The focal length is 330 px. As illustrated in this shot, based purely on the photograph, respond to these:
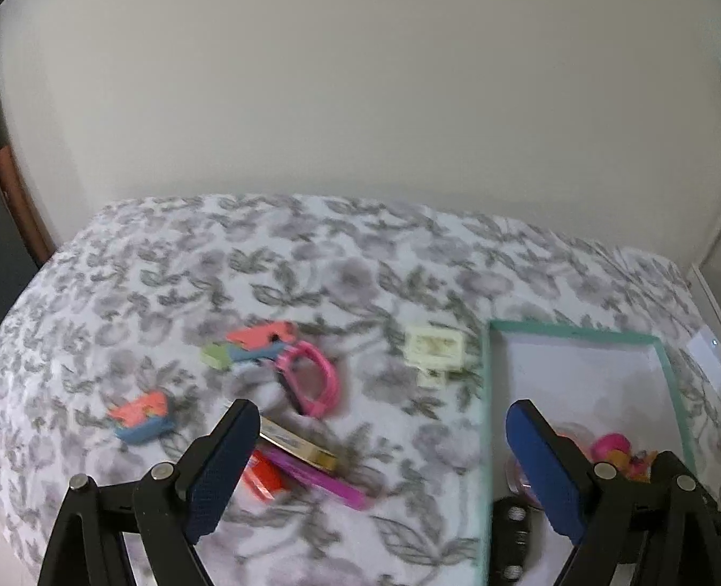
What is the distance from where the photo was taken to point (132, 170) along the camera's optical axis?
1.995 feet

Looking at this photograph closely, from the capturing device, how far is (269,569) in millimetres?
175

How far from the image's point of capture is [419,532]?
195mm

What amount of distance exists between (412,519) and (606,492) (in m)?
0.196

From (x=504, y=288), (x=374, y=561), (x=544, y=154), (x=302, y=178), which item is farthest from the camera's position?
(x=302, y=178)

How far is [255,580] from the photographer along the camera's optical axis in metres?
0.167

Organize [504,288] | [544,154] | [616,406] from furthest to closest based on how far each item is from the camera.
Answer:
1. [544,154]
2. [504,288]
3. [616,406]

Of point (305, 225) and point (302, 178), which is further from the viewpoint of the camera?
point (302, 178)

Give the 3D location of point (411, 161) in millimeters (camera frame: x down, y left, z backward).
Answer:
(-204, -76, -474)

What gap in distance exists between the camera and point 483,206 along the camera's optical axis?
48.7cm

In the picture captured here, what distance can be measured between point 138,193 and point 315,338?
66.7 cm

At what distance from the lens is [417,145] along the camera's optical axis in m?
0.455

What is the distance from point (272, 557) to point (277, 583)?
22 millimetres

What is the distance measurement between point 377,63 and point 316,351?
1.302ft

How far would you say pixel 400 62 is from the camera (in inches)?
14.89

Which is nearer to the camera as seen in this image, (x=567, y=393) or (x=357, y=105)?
(x=567, y=393)

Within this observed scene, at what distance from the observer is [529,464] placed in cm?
8.3

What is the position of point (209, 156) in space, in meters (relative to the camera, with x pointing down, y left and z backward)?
(-0.267, 0.295, -0.551)

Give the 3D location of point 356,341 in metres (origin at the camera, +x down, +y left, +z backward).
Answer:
(0.048, 0.004, -0.325)

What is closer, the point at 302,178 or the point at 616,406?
the point at 616,406

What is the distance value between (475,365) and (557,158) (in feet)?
1.137

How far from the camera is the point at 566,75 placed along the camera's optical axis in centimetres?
31.3

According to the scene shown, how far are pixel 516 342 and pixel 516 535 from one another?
19.5cm
